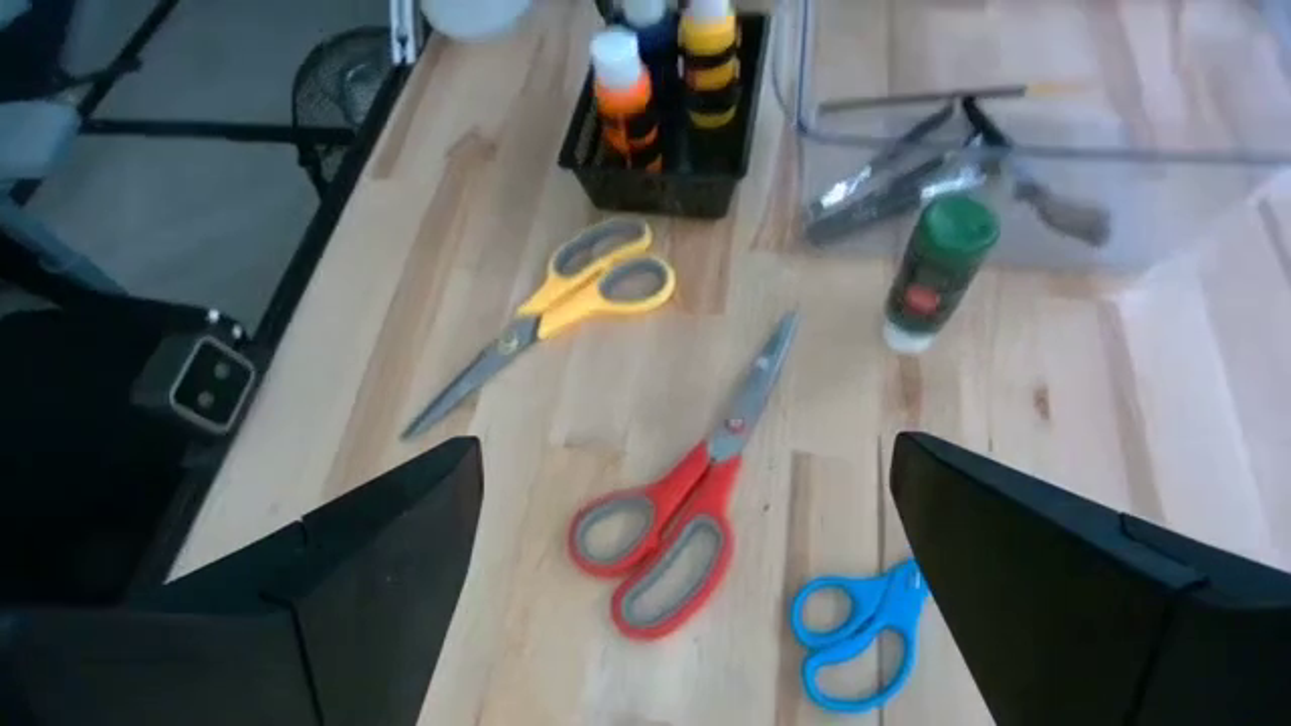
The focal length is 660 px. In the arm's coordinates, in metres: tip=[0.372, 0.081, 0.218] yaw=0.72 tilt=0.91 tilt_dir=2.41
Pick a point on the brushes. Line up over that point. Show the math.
Brushes: at (888, 194)
Where the gripper would land: (741, 650)
Gap right in the image ≈ 0.112 m
Gap up in the image ≈ 0.255 m
Image right, in the arm's axes = (cos(yaw), sin(yaw)) = (cos(0.72), sin(0.72)) = (0.752, 0.659)
Image up, in the arm's axes = (-sin(yaw), cos(yaw)) = (-0.659, 0.752)
Move = gap right × image right + gap up × image up = 0.112 × (0.752, 0.659) + 0.255 × (-0.659, 0.752) = (-0.084, 0.266) m
Target = tip + move = (0.372, 0.081) + (-0.084, 0.266) = (0.288, 0.347) m
Length of the move = √((-0.084)² + 0.266²) = 0.279 m
Lined up before moving (within 0.02 m)? 0.279 ≥ 0.02, so no
